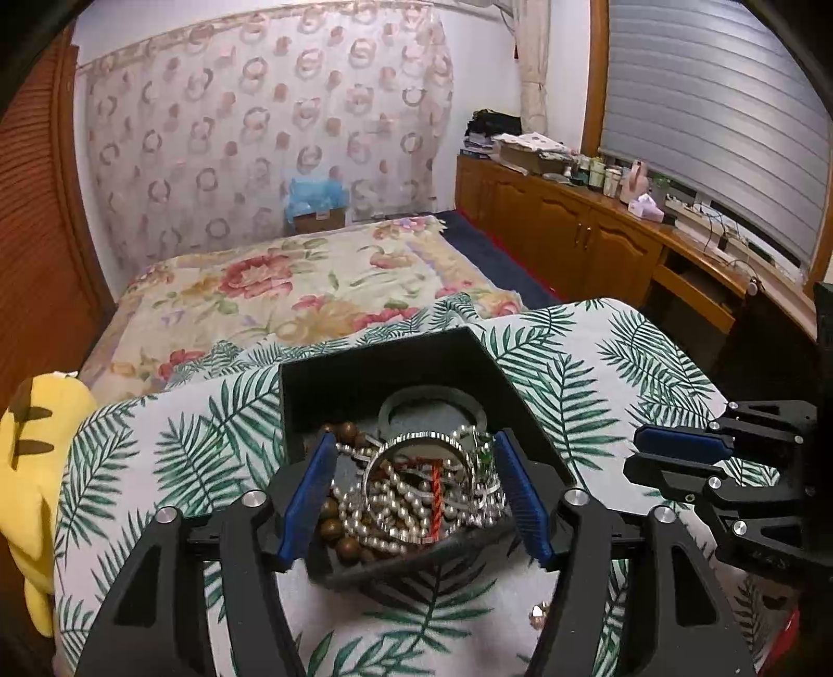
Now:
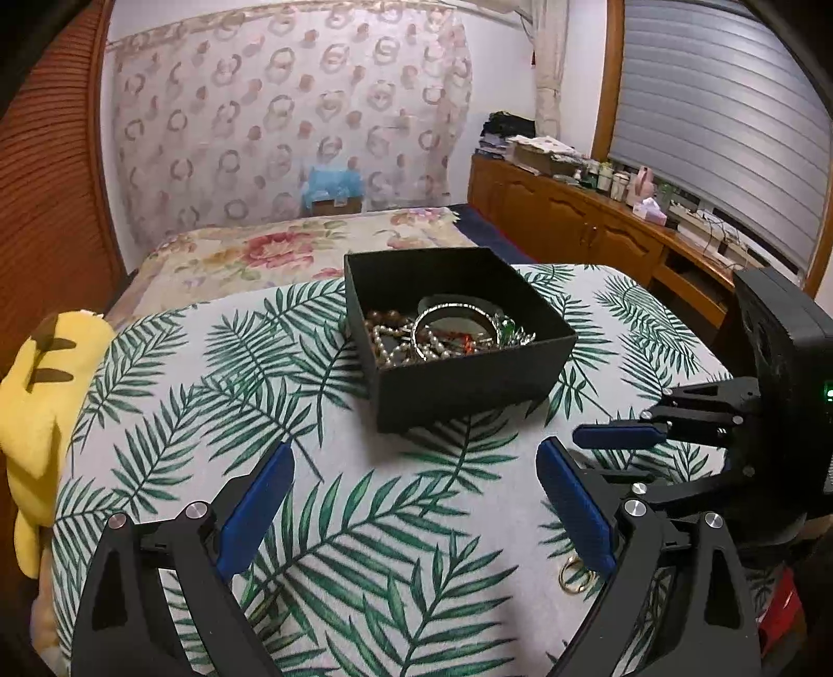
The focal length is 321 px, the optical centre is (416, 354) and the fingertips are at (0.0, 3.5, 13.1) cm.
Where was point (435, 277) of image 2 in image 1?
[404, 366]
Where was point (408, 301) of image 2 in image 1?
[374, 391]
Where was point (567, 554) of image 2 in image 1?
out of view
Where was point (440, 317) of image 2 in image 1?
[403, 447]
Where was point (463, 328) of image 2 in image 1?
[431, 455]
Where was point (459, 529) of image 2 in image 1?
out of view
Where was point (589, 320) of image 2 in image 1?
[592, 391]
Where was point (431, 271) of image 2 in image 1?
[399, 360]
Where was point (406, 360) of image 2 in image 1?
[359, 522]
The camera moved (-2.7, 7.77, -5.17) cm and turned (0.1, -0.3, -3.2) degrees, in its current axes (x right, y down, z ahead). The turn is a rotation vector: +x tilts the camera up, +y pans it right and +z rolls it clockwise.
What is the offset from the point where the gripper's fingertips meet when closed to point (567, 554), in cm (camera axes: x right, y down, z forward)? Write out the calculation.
In image 1: out of view, so can't triangulate
Estimated depth ≈ 13.3 cm
Right of the camera ≈ 8.1 cm
Down from the camera ≈ 10.7 cm
Offset = (right, down, depth) - fingertips = (8.1, 10.7, 13.3) - (0.0, 3.5, 13.1) = (8.1, 7.2, 0.2) cm
Between the fingers? no
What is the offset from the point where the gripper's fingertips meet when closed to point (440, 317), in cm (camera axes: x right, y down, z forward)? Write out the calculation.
In image 1: (403, 447)
Lens distortion: small
With the camera's turn undone = (403, 447) rotated by (-0.1, 0.3, 3.2) degrees = (399, 447)
Shift in y = 447 - 317 = 130 px
Pixels from centre = 447 - 354 = 93 px
Depth = (focal length · move down - pixels from centre · move ahead) / shift = (321 · 7.77 - 93 · (-5.17)) / 130 = (2494.17 - (-480.81)) / 130 = 2974.98 / 130 = 22.9 cm
Right of the camera = (x - centre x) · depth / focal length = (440 - 416) · 22.9 / 321 = 1.7 cm
Down from the camera = (y - centre y) · depth / focal length = (317 - 354) · 22.9 / 321 = -2.6 cm
Offset = (right, down, depth) - fingertips = (1.7, -2.6, 22.9) - (0.0, 3.5, 13.1) = (1.7, -6.1, 9.8) cm
Between the fingers? no
